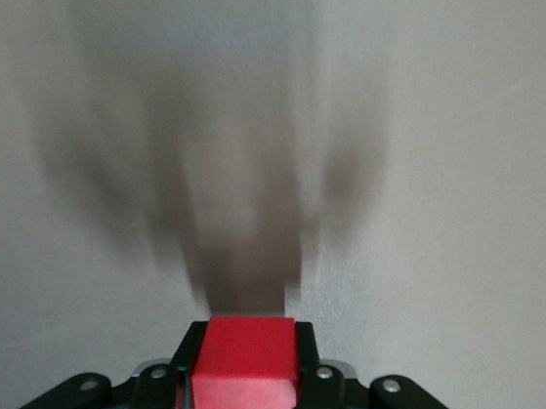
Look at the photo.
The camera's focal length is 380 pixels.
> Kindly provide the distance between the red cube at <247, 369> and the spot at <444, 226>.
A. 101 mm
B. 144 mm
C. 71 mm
A
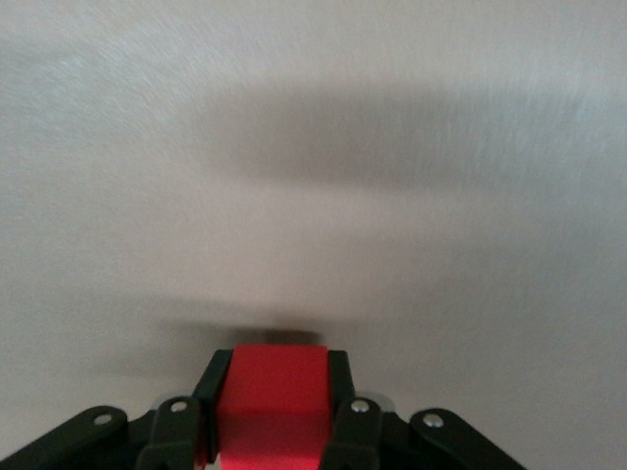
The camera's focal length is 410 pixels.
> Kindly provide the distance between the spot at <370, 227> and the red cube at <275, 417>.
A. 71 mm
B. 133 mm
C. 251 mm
A
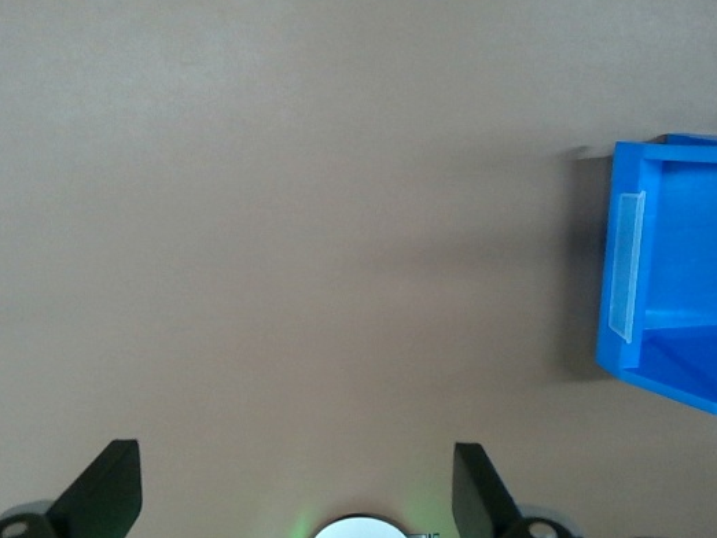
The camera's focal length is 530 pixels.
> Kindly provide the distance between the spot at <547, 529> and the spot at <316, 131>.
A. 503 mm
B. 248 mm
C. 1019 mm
A
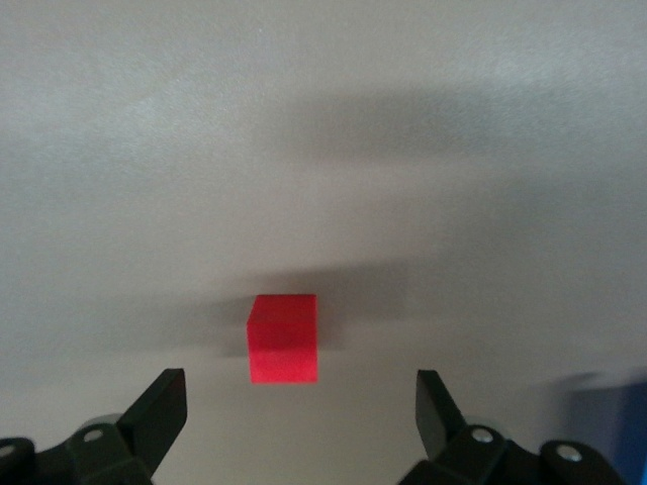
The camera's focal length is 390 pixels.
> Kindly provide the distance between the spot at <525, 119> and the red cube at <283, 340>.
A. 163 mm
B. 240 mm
A
